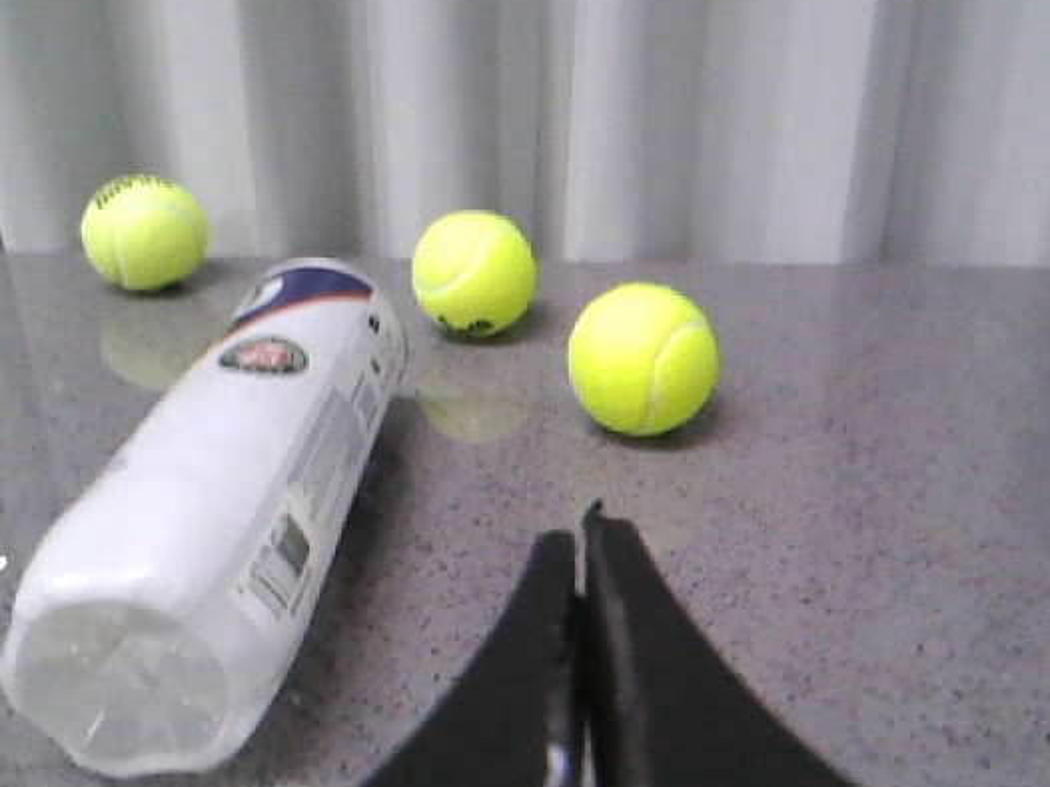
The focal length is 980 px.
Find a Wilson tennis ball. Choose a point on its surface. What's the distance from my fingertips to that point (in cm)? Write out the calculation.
Where the fingertips would meet: at (593, 600), depth ≈ 11.7 cm
Wilson tennis ball: at (476, 272), depth ≈ 52.2 cm
Forward = object depth - fingertip depth = 52.2 - 11.7 = 40.5 cm
Right of the fingertips ≈ -5.2 cm
Down from the fingertips ≈ -6.3 cm
Distance = sqrt(forward^2 + right^2 + down^2) = sqrt(40.5^2 + (-5.2)^2 + (-6.3)^2) = 41.3 cm
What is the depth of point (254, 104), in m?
0.64
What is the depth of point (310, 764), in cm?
27.7
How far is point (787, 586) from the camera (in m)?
0.35
